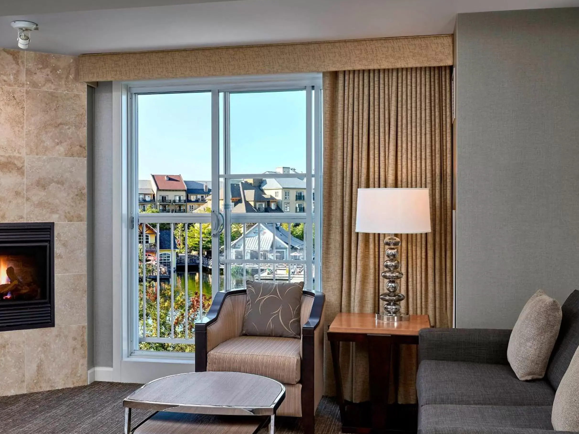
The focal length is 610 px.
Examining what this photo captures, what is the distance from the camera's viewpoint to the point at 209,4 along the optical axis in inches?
125

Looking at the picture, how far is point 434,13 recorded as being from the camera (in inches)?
132

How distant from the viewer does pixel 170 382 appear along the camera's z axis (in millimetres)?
2855

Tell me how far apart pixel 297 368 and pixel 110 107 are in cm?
229

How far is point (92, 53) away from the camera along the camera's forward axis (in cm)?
409

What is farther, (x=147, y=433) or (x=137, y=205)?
(x=137, y=205)

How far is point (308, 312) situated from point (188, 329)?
1.10 metres

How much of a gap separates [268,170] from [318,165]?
1.17 feet

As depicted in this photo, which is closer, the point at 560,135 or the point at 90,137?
the point at 560,135

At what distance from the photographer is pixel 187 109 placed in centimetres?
438

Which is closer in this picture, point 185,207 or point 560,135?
point 560,135

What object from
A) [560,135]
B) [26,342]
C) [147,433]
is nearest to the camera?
[147,433]

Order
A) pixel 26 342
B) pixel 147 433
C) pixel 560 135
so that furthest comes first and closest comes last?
pixel 26 342 → pixel 560 135 → pixel 147 433

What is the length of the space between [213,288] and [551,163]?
233 centimetres

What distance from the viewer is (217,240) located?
4.32 metres

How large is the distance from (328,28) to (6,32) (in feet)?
6.33

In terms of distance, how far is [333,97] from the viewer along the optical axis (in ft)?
13.2

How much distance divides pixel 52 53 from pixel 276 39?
60.8 inches

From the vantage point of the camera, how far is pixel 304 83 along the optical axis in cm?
418

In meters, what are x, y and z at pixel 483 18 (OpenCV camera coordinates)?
(1.08, -1.10, 3.44)

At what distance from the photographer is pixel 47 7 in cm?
327

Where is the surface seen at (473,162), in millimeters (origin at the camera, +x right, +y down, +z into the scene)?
(1024, -306, 3459)

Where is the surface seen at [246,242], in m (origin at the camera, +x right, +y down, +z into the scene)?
(-0.31, 0.18, 4.31)
